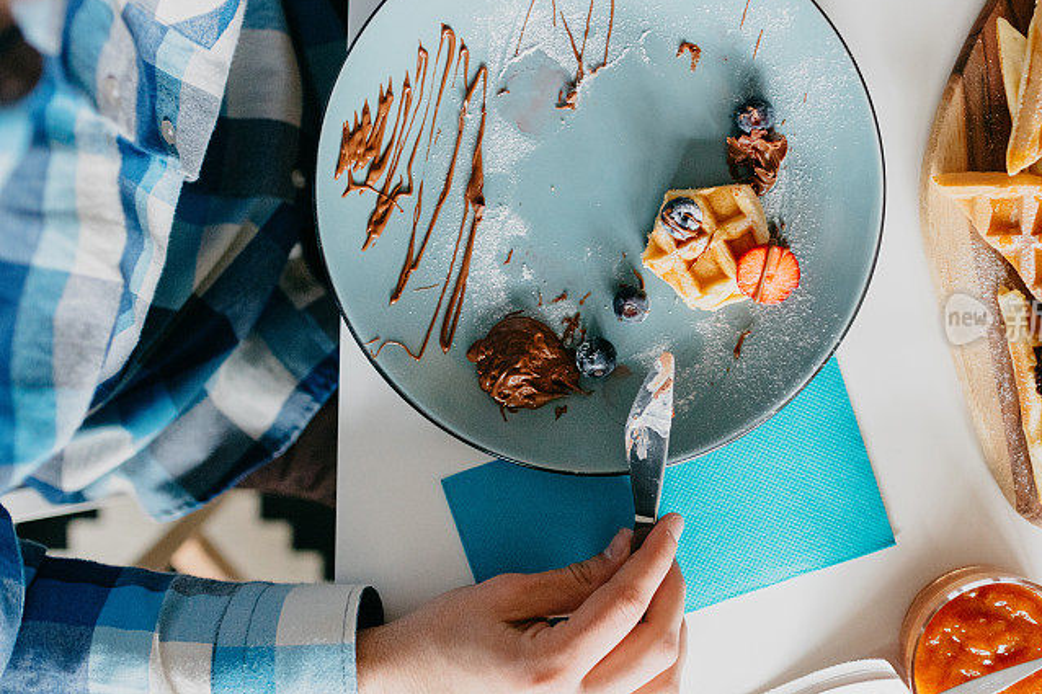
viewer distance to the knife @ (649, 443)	49.4 centimeters
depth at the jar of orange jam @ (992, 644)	50.0 centimeters
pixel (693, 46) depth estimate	51.8 centimeters
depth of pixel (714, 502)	52.5 centimeters
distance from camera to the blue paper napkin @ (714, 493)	52.5 centimeters
